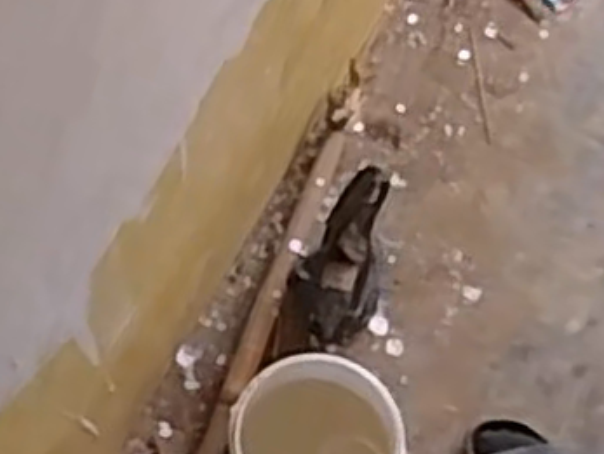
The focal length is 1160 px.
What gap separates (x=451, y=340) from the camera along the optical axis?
1426 mm

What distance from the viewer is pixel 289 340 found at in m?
1.389

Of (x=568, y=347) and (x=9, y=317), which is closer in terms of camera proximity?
(x=9, y=317)

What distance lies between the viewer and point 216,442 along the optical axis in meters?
1.375

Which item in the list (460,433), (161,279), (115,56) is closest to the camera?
(115,56)

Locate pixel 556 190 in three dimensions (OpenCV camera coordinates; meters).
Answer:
(0.326, -0.047, 1.494)

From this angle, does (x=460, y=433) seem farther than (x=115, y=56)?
Yes

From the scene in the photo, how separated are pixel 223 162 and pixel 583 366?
533 millimetres

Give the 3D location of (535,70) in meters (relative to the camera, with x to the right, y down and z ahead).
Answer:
(0.314, -0.211, 1.563)

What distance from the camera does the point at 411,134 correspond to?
4.977ft

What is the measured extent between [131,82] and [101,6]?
142mm

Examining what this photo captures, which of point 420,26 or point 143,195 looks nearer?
point 143,195

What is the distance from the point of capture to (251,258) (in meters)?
1.455

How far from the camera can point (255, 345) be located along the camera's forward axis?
1.388 meters

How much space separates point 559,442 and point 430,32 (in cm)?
57.2

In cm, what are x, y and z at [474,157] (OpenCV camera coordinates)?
(22.3, -9.0, 150.4)

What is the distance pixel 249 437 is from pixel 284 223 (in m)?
0.340

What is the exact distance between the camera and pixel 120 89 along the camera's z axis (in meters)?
0.830

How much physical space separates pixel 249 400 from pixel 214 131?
0.296m

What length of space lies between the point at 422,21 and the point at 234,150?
50.3cm

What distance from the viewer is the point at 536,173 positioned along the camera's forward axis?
4.927ft

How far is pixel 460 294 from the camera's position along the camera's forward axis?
1.444 m

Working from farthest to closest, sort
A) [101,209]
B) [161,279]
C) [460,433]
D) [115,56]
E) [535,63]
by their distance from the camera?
[535,63] → [460,433] → [161,279] → [101,209] → [115,56]
